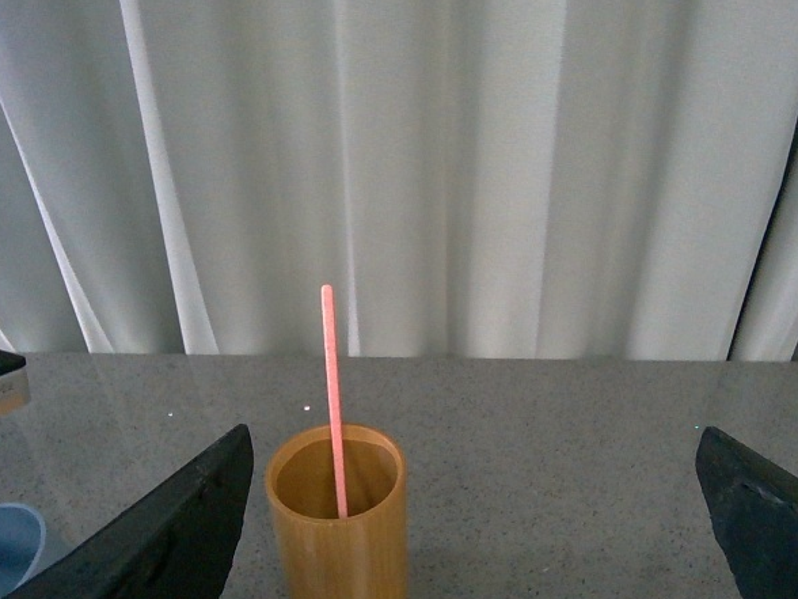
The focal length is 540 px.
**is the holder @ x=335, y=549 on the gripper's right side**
Nope.

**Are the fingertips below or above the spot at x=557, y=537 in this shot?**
Above.

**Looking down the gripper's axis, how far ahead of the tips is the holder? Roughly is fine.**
11 centimetres.

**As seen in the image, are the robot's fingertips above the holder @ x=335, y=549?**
Yep.

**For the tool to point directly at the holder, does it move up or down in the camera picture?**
Down.

